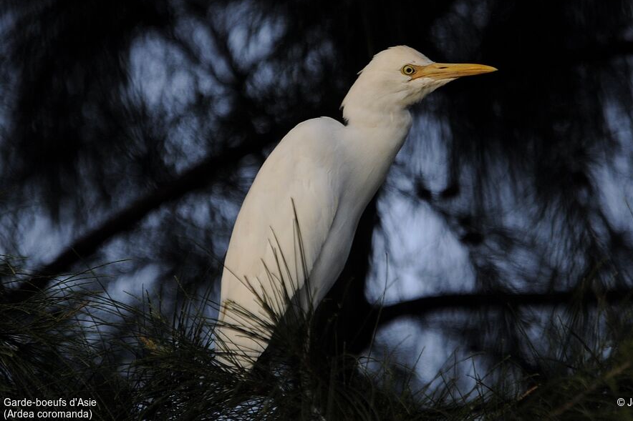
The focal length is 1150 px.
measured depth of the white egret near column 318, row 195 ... 103 centimetres
